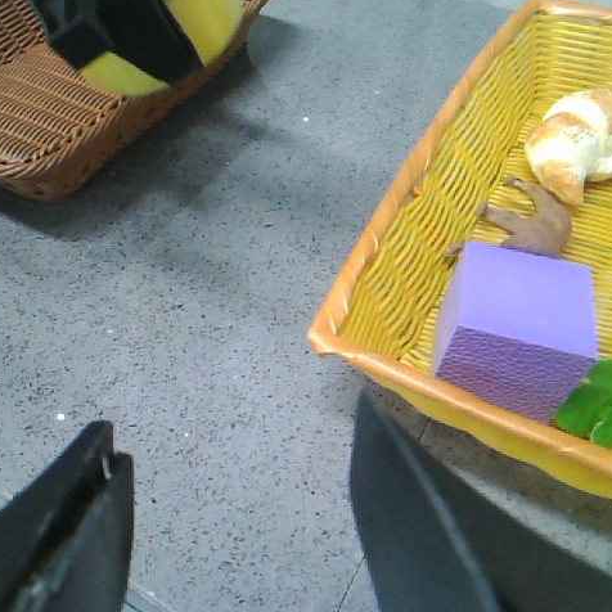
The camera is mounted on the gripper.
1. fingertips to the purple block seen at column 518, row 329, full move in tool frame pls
The hand-frame displacement from the fingertips to the purple block seen at column 518, row 329 is 0.129 meters to the right, 0.048 meters down and 0.167 meters forward.
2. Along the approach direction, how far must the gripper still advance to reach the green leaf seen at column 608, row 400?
Estimated 0.173 meters.
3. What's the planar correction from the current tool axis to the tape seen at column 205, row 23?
Shift it 0.015 meters to the left and 0.084 meters up.
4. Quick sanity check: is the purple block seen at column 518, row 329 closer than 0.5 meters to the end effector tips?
Yes
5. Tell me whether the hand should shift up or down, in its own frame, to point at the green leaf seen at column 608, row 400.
In the gripper's own frame, pointing straight at the green leaf seen at column 608, row 400 requires the gripper to move down.
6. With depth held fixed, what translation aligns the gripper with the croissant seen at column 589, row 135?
Roughly 0.231 meters to the right and 0.018 meters up.
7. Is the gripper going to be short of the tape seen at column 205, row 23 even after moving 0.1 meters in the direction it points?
Yes
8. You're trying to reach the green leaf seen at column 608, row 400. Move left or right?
The green leaf seen at column 608, row 400? right.
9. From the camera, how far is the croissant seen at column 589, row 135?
Depth: 0.414 meters.
